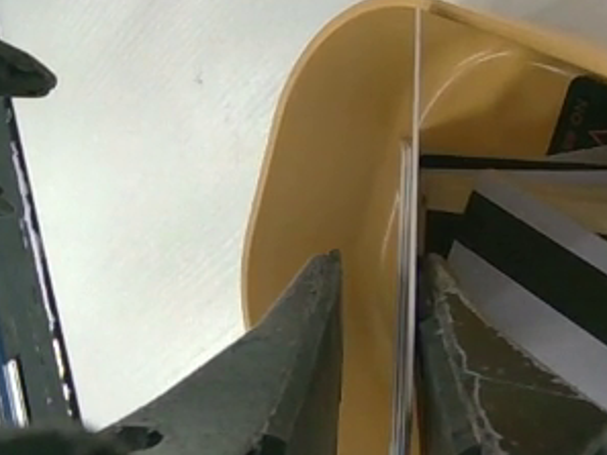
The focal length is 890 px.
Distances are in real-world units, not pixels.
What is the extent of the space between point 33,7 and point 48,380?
0.556 feet

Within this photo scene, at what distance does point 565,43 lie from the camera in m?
0.15

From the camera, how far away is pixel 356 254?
0.23 metres

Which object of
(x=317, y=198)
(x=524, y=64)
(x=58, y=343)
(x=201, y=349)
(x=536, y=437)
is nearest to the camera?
(x=536, y=437)

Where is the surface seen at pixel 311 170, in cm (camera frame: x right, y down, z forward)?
(0.2, -1.4, 21.3)

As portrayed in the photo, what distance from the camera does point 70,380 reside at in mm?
393

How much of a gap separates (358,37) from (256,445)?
130 millimetres

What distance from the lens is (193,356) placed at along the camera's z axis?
31.5 centimetres

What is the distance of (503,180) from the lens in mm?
193

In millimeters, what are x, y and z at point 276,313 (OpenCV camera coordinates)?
(-3, 11, 116)

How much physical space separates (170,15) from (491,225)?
173 millimetres

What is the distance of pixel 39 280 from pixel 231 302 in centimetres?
14.9

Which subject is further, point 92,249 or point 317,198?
point 92,249

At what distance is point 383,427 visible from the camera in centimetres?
20.1

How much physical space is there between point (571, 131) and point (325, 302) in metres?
0.09

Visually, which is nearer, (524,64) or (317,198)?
(524,64)

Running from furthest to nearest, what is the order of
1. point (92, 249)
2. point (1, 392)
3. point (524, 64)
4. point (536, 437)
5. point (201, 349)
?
point (1, 392) > point (92, 249) > point (201, 349) > point (524, 64) > point (536, 437)

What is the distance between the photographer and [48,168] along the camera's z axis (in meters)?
0.40

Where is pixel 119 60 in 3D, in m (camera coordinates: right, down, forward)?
(-0.071, -0.066, 0.351)

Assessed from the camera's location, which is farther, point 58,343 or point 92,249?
point 58,343

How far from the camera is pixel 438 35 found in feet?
0.62

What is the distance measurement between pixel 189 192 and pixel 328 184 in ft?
0.35

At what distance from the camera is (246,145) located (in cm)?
28.7
